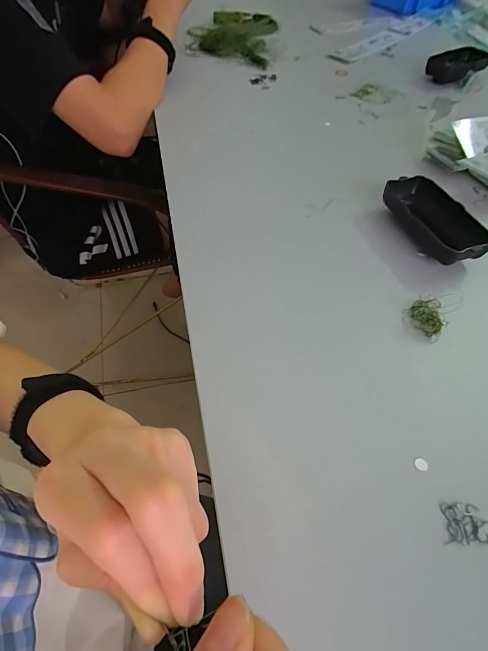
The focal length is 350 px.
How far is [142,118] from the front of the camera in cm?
48.1

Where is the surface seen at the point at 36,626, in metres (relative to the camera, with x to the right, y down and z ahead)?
(-0.131, 0.190, 0.202)

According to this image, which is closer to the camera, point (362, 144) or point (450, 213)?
point (450, 213)

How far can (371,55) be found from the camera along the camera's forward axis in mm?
656

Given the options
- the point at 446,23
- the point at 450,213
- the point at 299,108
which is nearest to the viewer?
the point at 450,213

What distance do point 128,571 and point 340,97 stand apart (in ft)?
2.057

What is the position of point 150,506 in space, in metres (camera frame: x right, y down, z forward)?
(-0.026, 0.051, 0.094)

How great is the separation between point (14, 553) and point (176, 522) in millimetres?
168

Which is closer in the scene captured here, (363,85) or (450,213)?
(450,213)

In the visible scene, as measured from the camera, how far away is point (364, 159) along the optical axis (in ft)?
1.556

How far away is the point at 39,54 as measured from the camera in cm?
49.8

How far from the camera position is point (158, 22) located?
22.15 inches

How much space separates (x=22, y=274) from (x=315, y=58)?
1289 mm

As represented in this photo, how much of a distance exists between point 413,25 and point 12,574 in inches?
40.18

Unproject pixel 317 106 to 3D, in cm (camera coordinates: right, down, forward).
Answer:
(10.2, -30.2, 52.9)

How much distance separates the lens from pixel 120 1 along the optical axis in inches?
29.31

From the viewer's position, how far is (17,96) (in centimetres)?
56.2

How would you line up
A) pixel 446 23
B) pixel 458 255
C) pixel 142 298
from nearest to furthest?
pixel 458 255
pixel 446 23
pixel 142 298

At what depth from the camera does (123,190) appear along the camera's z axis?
576mm

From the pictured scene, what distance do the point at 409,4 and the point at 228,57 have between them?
0.438m

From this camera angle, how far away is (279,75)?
0.586 m

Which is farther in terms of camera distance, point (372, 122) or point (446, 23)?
point (446, 23)

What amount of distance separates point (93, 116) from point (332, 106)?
32.4 cm
